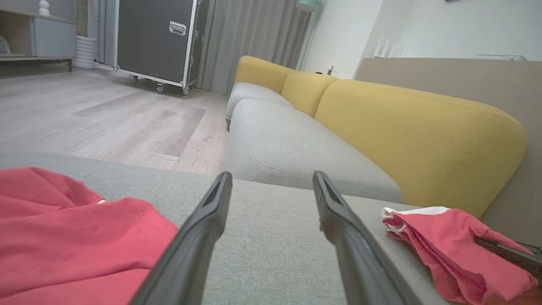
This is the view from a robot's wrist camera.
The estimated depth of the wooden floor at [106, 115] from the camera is 133.6 cm.
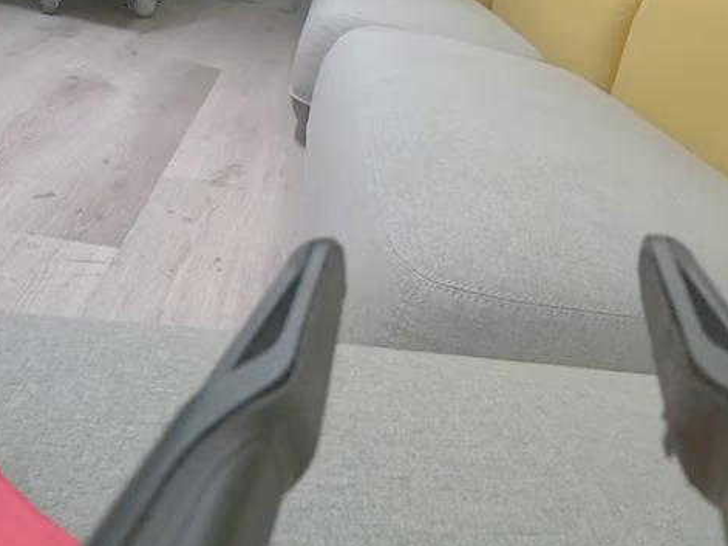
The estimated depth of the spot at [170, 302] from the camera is 106.9 cm.
